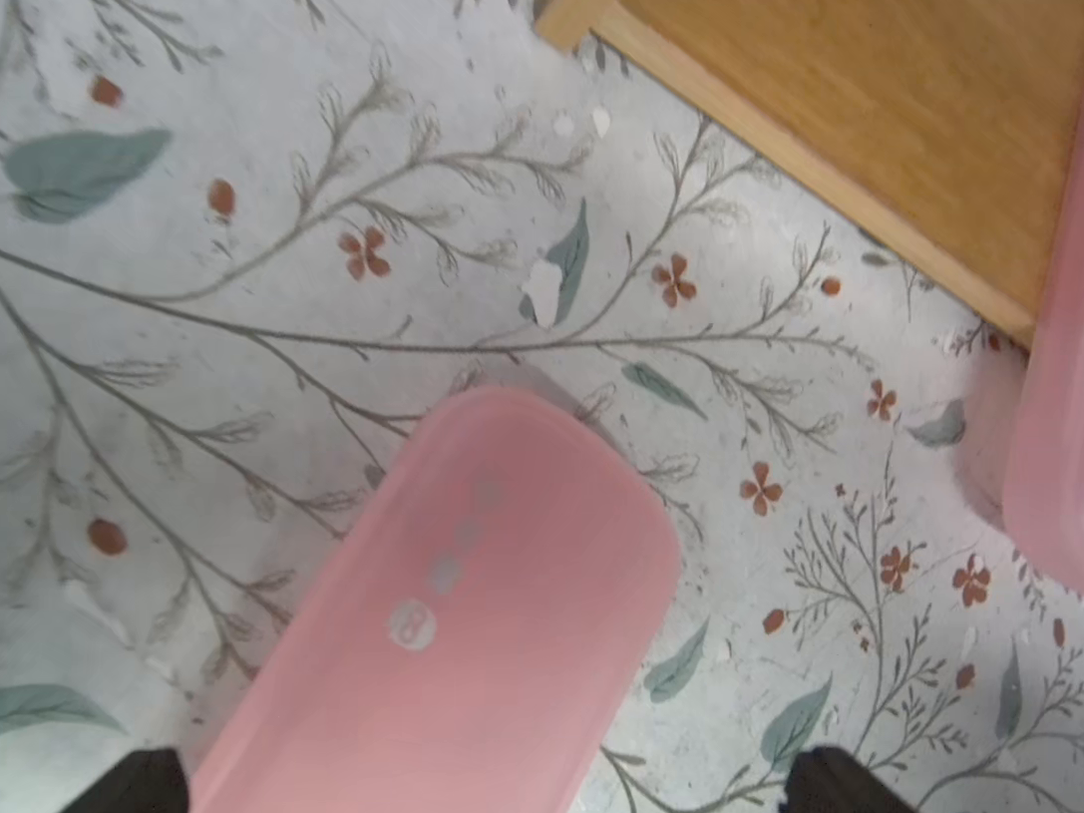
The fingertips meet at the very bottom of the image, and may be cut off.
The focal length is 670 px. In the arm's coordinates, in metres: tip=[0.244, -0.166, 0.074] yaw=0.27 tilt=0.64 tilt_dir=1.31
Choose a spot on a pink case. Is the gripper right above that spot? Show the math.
Pink case: at (393, 770)
Spot straight below the gripper: (412, 664)
Offset right in the image ≈ -0.004 m
Offset up in the image ≈ -0.022 m
Image right, in the arm's axes = (cos(yaw), sin(yaw)) = (cos(0.27), sin(0.27)) = (0.964, 0.267)
Image up, in the arm's axes = (-sin(yaw), cos(yaw)) = (-0.267, 0.964)
Move = offset right · image right + offset up · image up = -0.004 · (0.964, 0.267) + (-0.022) · (-0.267, 0.964) = (0.002, -0.022) m
New position = tip + move = (0.244, -0.166) + (0.002, -0.022) = (0.246, -0.188) m
Length of the move = √(0.002² + (-0.022)²) = 0.022 m
Lined up (within 0.02 m)? 0.022 ≥ 0.02, so no
